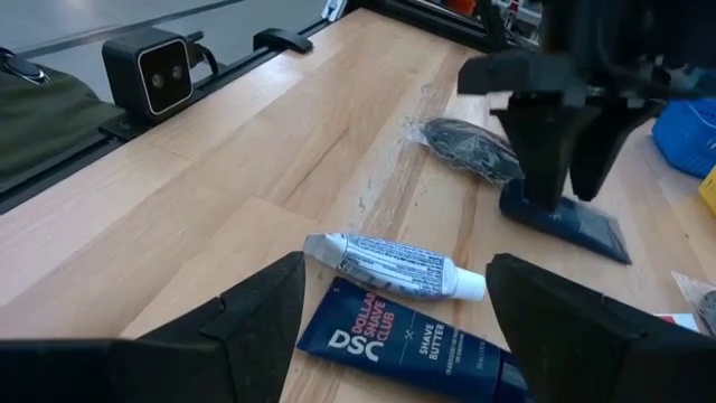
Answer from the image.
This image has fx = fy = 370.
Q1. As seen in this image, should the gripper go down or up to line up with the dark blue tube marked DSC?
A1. Down

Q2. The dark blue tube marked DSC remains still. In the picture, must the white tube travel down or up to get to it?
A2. Down

